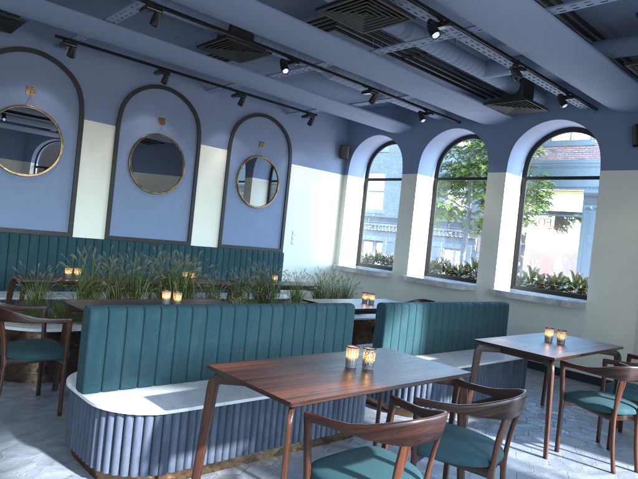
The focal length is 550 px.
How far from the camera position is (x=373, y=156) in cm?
1053

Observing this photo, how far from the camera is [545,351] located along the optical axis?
4.42 metres

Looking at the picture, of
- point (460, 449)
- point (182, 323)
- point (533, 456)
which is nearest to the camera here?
point (460, 449)

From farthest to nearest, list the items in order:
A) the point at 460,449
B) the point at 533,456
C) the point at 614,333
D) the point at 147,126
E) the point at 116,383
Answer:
1. the point at 147,126
2. the point at 614,333
3. the point at 533,456
4. the point at 116,383
5. the point at 460,449

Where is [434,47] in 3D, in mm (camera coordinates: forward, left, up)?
(5880, -1230, 2039)

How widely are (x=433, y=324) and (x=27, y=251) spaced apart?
4.91 m

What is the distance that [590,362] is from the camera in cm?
693

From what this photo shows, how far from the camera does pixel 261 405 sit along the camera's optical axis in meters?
3.51

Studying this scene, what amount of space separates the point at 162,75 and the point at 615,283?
661 centimetres

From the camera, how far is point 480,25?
472 centimetres

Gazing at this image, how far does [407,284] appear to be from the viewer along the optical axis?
29.9 ft

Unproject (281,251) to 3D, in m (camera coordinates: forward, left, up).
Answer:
(9.49, 0.64, -0.20)

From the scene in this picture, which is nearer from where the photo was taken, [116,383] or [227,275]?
[116,383]

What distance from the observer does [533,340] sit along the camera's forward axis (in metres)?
4.93

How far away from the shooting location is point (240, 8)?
4.86 m

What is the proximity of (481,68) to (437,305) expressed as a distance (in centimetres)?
295

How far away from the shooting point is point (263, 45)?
235 inches

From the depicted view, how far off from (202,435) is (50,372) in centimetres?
249

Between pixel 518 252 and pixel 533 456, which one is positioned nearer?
pixel 533 456

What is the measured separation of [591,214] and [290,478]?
235 inches

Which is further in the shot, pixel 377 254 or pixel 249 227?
pixel 377 254

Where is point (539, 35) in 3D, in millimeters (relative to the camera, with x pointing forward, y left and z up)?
(4735, -1893, 1749)

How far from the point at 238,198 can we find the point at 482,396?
503 cm
